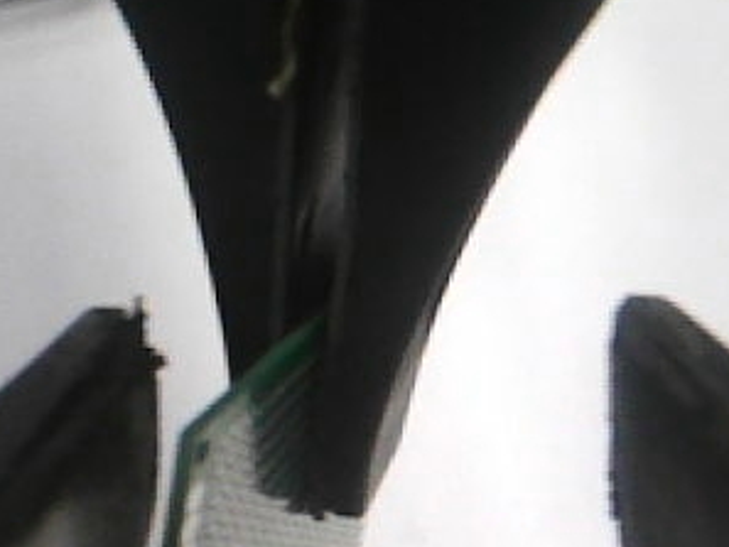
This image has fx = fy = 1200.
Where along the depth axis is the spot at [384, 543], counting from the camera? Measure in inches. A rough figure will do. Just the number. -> 12
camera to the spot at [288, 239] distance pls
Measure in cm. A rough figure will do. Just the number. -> 12
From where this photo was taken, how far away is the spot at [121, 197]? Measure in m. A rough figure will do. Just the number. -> 0.35
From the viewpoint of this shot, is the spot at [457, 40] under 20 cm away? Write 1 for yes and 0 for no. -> 1
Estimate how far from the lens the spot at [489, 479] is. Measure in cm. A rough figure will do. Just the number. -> 32
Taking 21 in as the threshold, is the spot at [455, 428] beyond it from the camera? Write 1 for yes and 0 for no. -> 0
